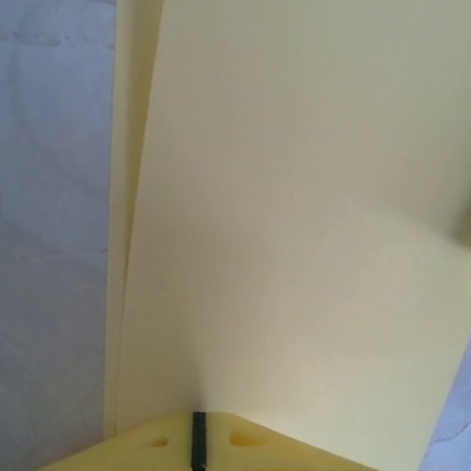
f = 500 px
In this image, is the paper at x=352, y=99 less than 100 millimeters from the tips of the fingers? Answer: Yes
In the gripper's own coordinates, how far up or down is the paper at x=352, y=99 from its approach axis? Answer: Up 58 millimeters
